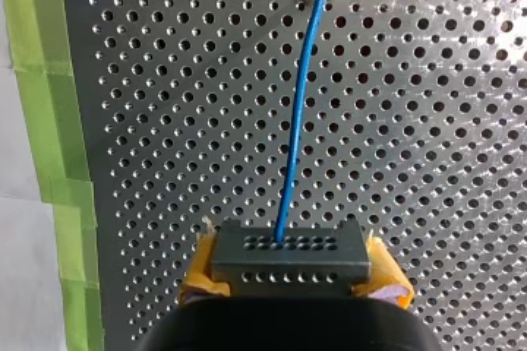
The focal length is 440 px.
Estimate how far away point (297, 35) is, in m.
0.339
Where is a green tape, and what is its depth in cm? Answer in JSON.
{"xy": [35, 16], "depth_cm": 34.9}
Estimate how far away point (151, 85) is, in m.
0.362
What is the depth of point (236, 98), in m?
0.363
